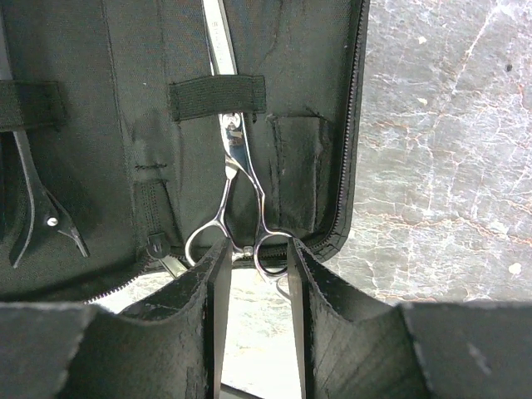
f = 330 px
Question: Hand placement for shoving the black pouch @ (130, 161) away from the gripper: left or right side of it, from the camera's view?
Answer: Right

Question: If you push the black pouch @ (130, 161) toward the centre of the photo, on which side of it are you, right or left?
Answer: Left

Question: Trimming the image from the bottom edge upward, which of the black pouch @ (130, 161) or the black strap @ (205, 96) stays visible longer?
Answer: The black strap

